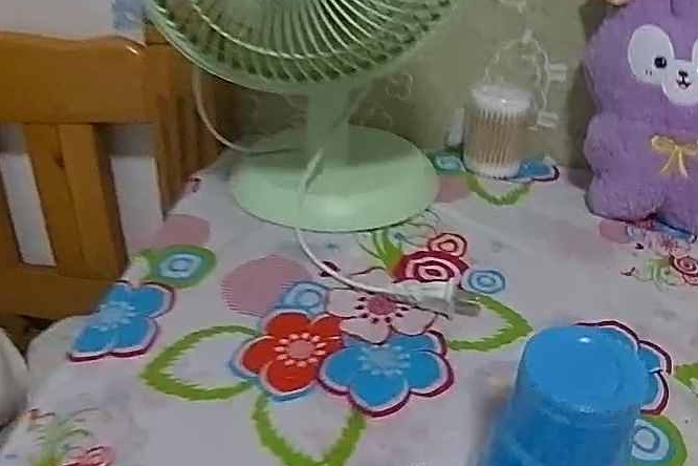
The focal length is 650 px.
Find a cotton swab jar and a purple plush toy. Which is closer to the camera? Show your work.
Cotton swab jar: pixel (494, 126), depth ≈ 53.6 cm
Purple plush toy: pixel (667, 94), depth ≈ 46.3 cm
Comparison: 46.3 < 53.6
Closer: purple plush toy
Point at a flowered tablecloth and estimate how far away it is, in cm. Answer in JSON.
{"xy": [295, 294], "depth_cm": 40.2}
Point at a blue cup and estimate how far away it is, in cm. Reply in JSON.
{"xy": [567, 430], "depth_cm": 23.7}
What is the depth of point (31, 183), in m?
0.640
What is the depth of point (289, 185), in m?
0.479
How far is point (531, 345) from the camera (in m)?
0.253
